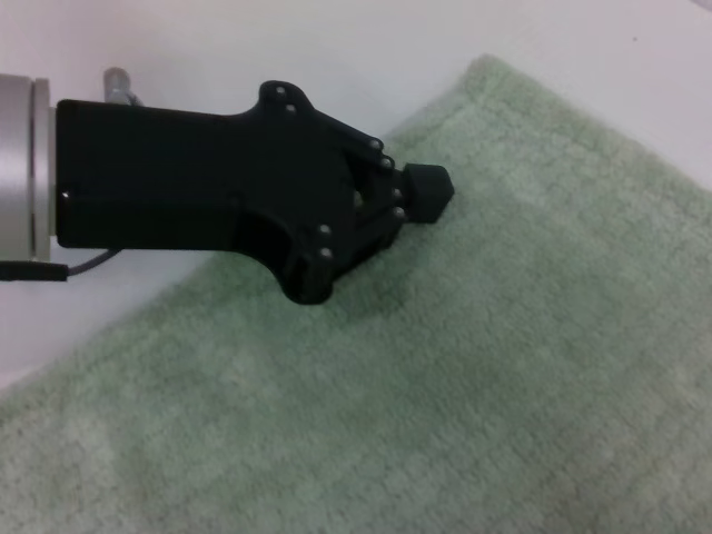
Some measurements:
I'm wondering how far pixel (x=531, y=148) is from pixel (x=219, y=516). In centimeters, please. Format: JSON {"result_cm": 19.8}
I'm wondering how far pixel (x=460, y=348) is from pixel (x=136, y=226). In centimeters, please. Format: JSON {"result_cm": 12.4}
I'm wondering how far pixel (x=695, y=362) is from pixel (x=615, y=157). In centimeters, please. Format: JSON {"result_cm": 9.6}
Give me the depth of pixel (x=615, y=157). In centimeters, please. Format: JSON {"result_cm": 29.3}
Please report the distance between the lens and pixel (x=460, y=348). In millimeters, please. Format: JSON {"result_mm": 255}
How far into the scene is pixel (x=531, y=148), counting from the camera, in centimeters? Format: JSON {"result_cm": 30.1}
